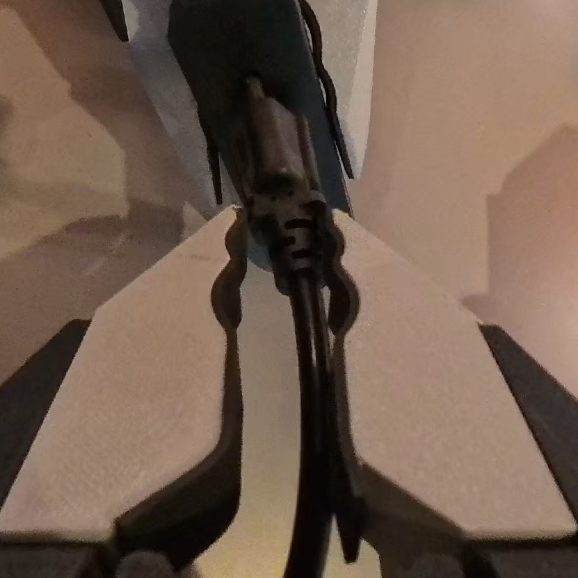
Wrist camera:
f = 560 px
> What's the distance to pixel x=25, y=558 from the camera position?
In camera coordinates, pixel x=25, y=558 has a depth of 62 mm.
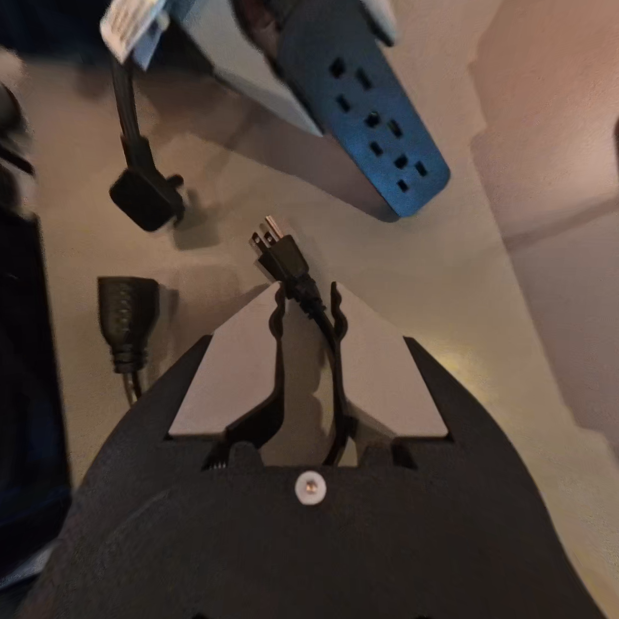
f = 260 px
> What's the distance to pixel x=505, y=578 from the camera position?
In camera coordinates, pixel x=505, y=578 has a depth of 40 mm.
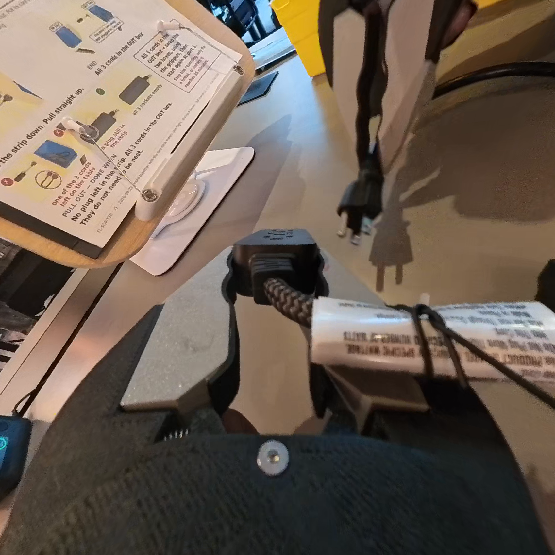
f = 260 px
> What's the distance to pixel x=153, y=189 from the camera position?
In camera coordinates, pixel x=153, y=189 has a depth of 223 mm.
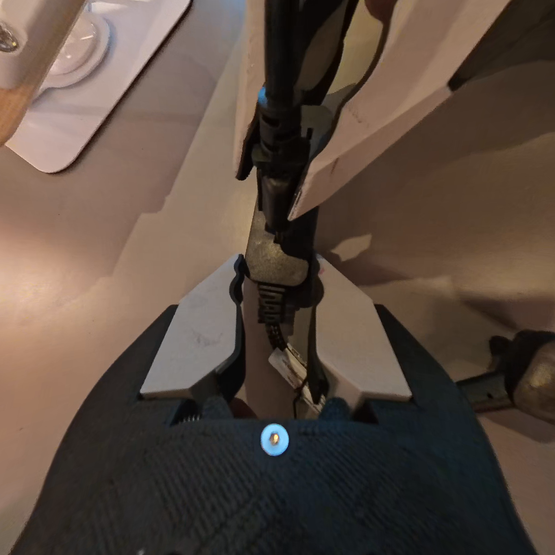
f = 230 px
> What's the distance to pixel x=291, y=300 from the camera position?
In camera coordinates, pixel x=291, y=300 has a depth of 148 mm.
